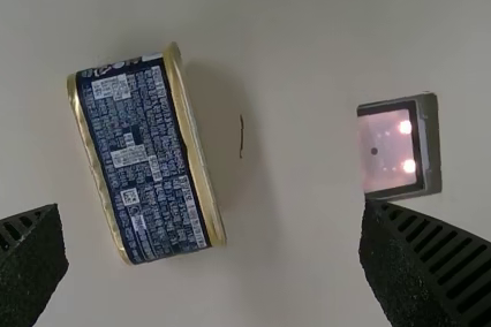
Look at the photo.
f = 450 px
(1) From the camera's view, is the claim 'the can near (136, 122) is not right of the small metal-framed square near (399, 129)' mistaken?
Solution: no
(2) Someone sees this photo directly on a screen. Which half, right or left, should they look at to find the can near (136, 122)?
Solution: left
